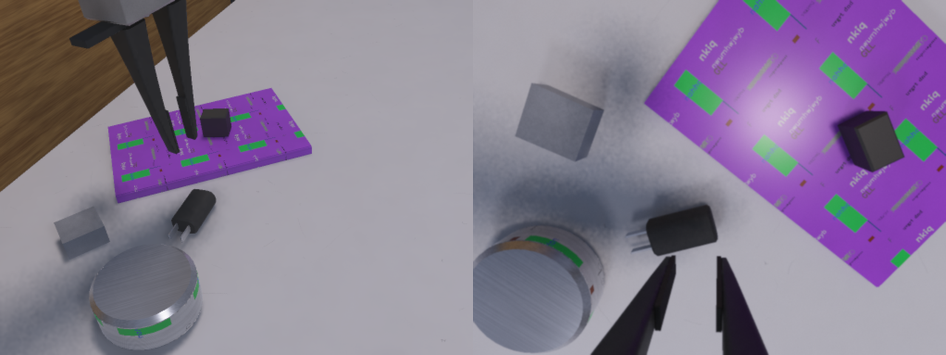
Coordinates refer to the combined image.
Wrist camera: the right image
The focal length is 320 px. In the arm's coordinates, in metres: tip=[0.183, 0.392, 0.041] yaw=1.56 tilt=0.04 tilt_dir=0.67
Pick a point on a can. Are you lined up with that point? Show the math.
Can: at (536, 289)
Spot straight below the gripper: (700, 223)
Offset right in the picture ≈ -0.107 m
Offset up in the picture ≈ -0.039 m
Picture right, in the arm's axes = (cos(yaw), sin(yaw)) = (cos(1.56), sin(1.56)) = (0.011, 1.000)
Picture up, in the arm's axes = (-sin(yaw), cos(yaw)) = (-1.000, 0.011)
Move = offset right · picture right + offset up · picture up = -0.107 · (0.011, 1.000) + (-0.039) · (-1.000, 0.011) = (0.038, -0.107) m
Goal = tip + move = (0.183, 0.392) + (0.038, -0.107) = (0.221, 0.285) m
Length of the move = √(0.038² + (-0.107)²) = 0.114 m
Lined up (within 0.02 m)? 0.114 ≥ 0.02, so no
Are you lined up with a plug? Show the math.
Plug: at (678, 230)
Spot straight below the gripper: (700, 223)
Offset right in the picture ≈ -0.014 m
Offset up in the picture ≈ -0.005 m
Picture right, in the arm's axes = (cos(yaw), sin(yaw)) = (cos(1.56), sin(1.56)) = (0.011, 1.000)
Picture up, in the arm's axes = (-sin(yaw), cos(yaw)) = (-1.000, 0.011)
Move = offset right · picture right + offset up · picture up = -0.014 · (0.011, 1.000) + (-0.005) · (-1.000, 0.011) = (0.005, -0.014) m
Goal = tip + move = (0.183, 0.392) + (0.005, -0.014) = (0.188, 0.378) m
Length of the move = √(0.005² + (-0.014)²) = 0.015 m
Lined up (within 0.02 m)? 0.015 < 0.02, so yes
